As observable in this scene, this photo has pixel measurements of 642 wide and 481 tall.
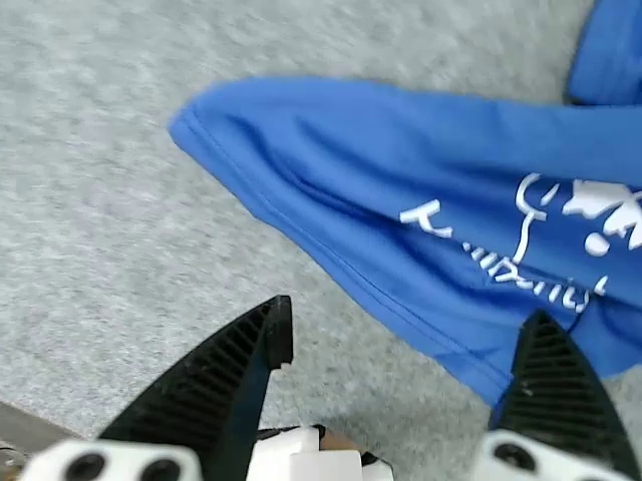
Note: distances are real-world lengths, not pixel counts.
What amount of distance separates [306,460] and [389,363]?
0.229ft

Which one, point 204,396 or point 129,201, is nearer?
point 204,396

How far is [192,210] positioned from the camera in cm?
22.4

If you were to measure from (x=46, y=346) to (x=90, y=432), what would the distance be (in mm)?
65

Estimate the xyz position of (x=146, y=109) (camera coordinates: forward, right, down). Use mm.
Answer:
(206, -73, -57)

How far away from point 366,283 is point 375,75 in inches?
3.93

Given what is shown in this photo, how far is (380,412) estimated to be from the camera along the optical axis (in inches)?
10.61

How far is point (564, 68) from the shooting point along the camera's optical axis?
197 mm

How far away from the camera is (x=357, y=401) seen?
0.875 feet

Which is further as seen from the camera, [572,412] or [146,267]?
[146,267]

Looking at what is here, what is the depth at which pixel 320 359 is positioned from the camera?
256 millimetres

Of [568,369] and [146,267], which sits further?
[146,267]

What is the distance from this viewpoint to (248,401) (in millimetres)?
99

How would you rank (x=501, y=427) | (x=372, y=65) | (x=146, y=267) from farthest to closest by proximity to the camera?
(x=146, y=267), (x=372, y=65), (x=501, y=427)

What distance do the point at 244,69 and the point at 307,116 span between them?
0.111 feet

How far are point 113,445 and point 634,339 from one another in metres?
0.25

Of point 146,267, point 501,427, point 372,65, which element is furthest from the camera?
point 146,267

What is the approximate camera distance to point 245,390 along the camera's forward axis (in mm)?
98

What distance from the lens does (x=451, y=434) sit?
0.897ft

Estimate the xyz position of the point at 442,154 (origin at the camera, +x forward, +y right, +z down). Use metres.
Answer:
(0.202, 0.059, -0.036)

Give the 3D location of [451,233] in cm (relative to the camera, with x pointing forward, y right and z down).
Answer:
(21.7, 6.8, -0.1)

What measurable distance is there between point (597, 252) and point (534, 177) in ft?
0.15

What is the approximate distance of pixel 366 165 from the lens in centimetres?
20.8
